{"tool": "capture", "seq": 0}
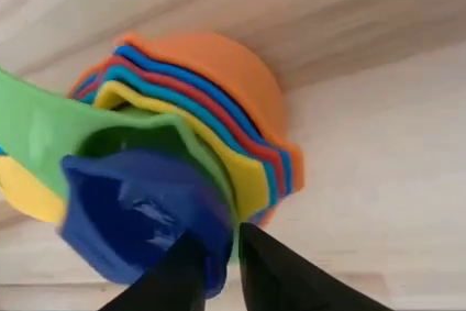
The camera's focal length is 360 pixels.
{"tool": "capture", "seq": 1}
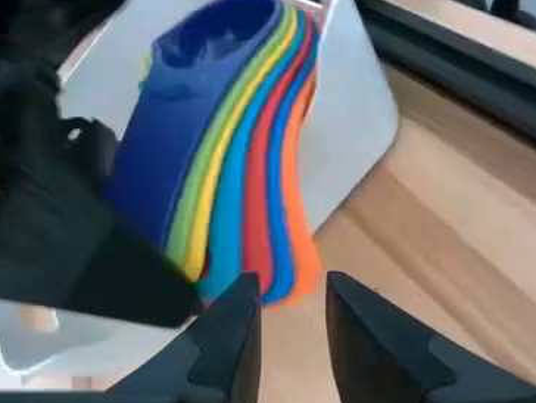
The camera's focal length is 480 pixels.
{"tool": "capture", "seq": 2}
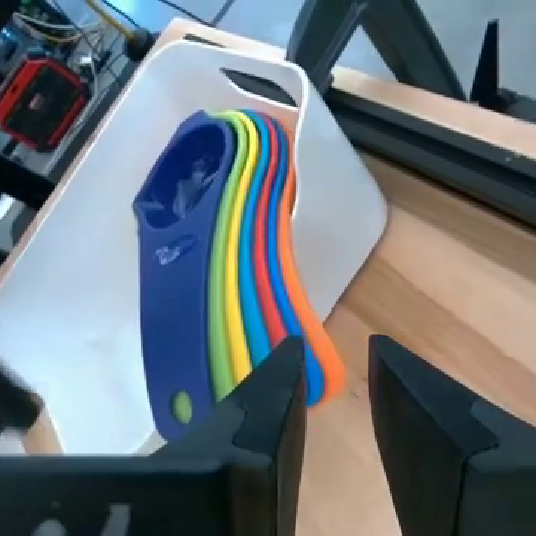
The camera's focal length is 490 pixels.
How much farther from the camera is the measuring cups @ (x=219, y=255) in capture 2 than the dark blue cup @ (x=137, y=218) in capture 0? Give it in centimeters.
4.7
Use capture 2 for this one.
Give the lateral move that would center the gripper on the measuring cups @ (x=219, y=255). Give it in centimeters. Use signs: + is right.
-3.5
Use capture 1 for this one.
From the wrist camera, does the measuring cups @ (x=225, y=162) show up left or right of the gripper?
left
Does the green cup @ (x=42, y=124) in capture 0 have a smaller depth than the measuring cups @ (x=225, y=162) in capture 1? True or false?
true
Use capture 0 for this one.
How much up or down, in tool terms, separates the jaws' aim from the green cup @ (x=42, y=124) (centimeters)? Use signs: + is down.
-3.0
